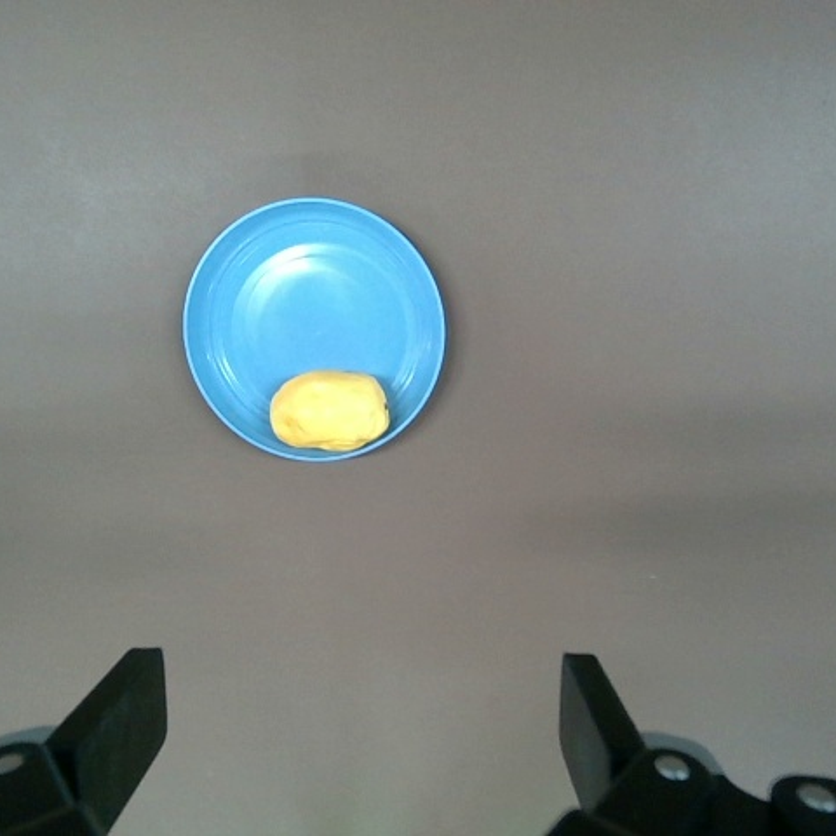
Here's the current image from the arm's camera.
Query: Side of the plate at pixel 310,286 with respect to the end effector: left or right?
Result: Left
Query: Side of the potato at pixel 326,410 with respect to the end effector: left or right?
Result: Left
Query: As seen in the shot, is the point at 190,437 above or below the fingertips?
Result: Above
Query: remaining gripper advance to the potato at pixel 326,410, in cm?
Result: 34.3 cm
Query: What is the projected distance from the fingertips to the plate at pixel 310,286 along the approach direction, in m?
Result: 0.382 m
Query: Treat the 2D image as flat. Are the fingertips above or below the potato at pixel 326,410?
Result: Below
